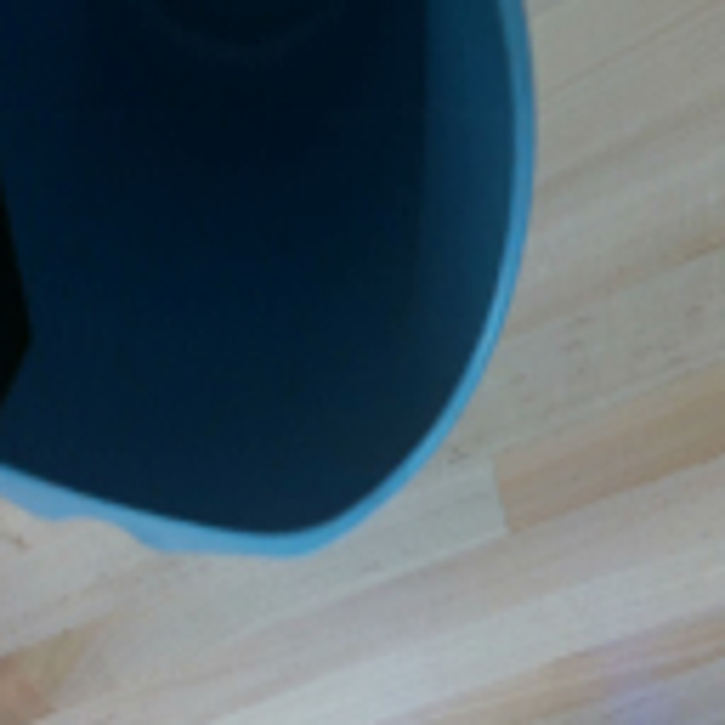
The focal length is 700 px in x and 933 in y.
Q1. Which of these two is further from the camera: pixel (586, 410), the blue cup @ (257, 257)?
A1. pixel (586, 410)

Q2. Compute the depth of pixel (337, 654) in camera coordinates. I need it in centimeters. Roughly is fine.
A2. approx. 30 cm

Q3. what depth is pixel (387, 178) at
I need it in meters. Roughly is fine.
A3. approx. 0.12 m

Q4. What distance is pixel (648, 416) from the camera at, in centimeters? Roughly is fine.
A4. approx. 24 cm

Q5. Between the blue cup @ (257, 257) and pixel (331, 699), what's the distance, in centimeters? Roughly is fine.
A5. approx. 23 cm

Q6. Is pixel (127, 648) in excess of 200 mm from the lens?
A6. yes

